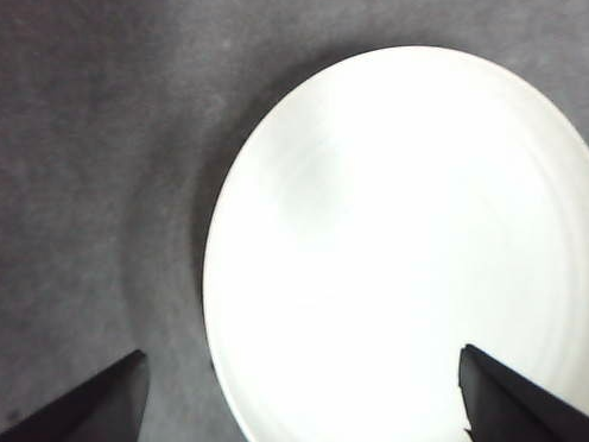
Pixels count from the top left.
**Quick one: point (119,264) or the white plate near (416,270), which is farther out from the camera? Reply in plain English.**
It's the white plate near (416,270).

**What's the depth of point (65,271) in this frame (centimetres)? No need to be exact. Reply in plain English.**
The camera is 21 cm from point (65,271).

**Can you tell how far point (130,223) is from the camera (centimetres)? No need to be exact. Reply in plain English.**
About 22 cm from the camera.

